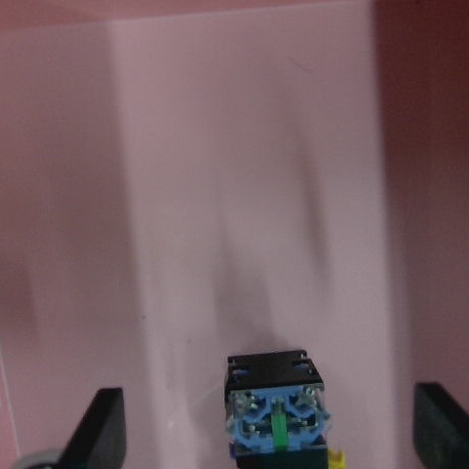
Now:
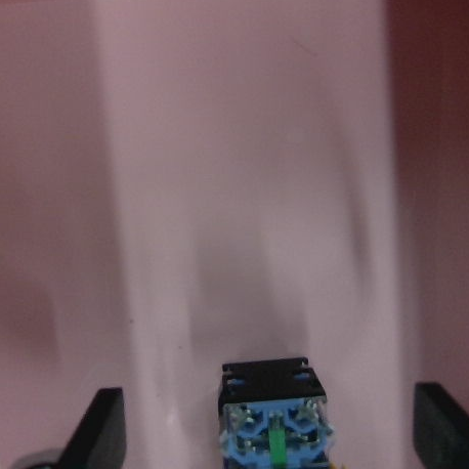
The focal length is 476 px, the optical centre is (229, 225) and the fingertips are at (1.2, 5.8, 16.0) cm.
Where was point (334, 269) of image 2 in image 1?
[330, 269]
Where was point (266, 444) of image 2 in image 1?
[269, 428]
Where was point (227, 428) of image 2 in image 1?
[233, 413]
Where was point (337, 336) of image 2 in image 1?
[333, 330]
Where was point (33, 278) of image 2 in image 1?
[53, 277]
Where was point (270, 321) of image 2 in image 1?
[272, 316]
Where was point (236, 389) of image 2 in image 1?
[240, 378]
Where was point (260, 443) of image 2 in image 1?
[263, 428]
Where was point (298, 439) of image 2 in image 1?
[298, 424]
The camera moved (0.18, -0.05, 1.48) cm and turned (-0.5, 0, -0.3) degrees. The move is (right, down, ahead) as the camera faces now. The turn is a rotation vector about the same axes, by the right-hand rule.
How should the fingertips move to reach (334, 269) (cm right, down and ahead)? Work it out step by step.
In image 1: (330, 269)
Lens distortion: small
Without the rotation = (330, 269) rotated by (0.5, 0, 0.3) degrees = (330, 265)
Disparity in x = 330 - 334 = -4 px, too small to triangulate
Estimated depth ≈ 17.2 cm
Right of the camera = (x - centre x) * depth / focal length = (334 - 229) * 17.2 / 476 = 3.8 cm
Down from the camera = (y - centre y) * depth / focal length = (269 - 225) * 17.2 / 476 = 1.6 cm
Offset = (right, down, depth) - fingertips = (3.8, 1.6, 17.2) - (1.2, 5.8, 16.0) = (2.6, -4.2, 1.2) cm
Would the fingertips close on that exact spot? no
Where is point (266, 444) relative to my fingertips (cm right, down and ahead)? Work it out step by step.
In image 1: (269, 428)
Lens distortion: small
Without the rotation = (269, 428) rotated by (0.5, 0, 0.3) degrees = (268, 423)
Disparity in y = 423 - 444 = -21 px
Pixels from centre = 423 - 225 = 198 px
Depth = (focal length * move down - pixels from centre * move ahead) / disparity = (476 * (-0.05) - 198 * 1.48) / (-21) = (-23.8 - 293.04) / (-21) = -316.84 / (-21) = 15.1 cm
Right of the camera = (x - centre x) * depth / focal length = (266 - 229) * 15.1 / 476 = 1.2 cm
Down from the camera = (y - centre y) * depth / focal length = (444 - 225) * 15.1 / 476 = 6.9 cm
Offset = (right, down, depth) - fingertips = (1.2, 6.9, 15.1) - (1.2, 5.8, 16.0) = (0.0, 1.1, -0.9) cm
Would the fingertips close on that exact spot? maybe
